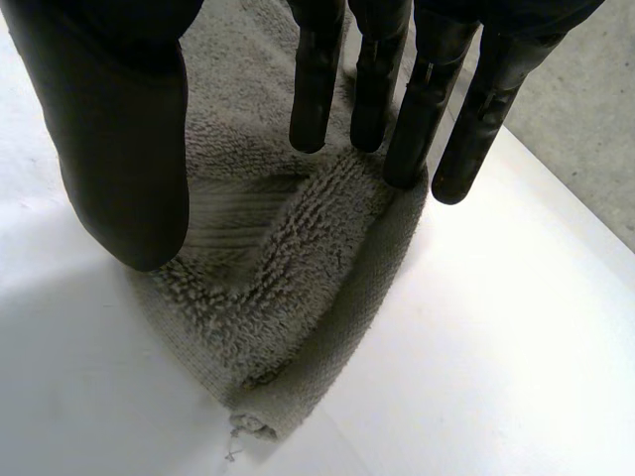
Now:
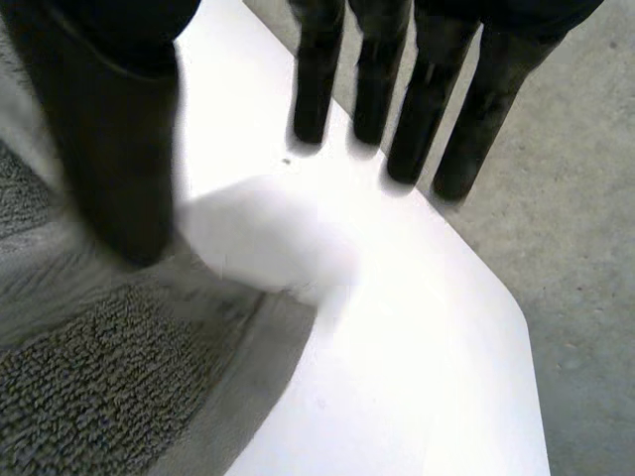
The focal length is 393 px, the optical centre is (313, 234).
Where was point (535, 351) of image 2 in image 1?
out of view
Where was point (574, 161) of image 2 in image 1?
out of view
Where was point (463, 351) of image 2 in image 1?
out of view
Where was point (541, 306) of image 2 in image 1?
out of view
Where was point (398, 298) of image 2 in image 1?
[593, 300]
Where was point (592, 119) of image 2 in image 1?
out of view
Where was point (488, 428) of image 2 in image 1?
out of view
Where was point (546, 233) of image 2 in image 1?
out of view
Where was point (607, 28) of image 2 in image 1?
out of view
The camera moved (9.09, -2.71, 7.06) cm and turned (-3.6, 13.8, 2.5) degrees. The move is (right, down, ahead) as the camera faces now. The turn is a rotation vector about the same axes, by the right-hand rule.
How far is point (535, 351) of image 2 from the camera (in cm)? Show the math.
In image 1: out of view, so can't triangulate
Depth ≈ 53.8 cm
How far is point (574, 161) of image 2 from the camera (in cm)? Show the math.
In image 1: out of view, so can't triangulate
Depth ≈ 44.2 cm
